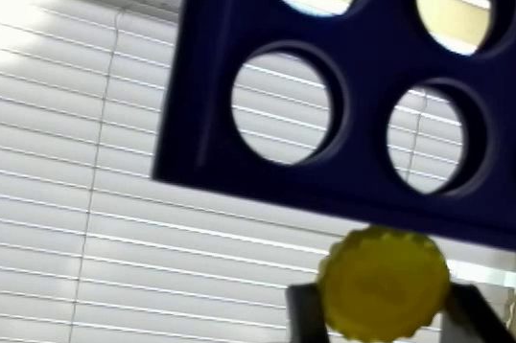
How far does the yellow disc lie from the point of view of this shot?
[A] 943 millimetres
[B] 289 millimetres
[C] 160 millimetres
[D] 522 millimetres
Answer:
[C]
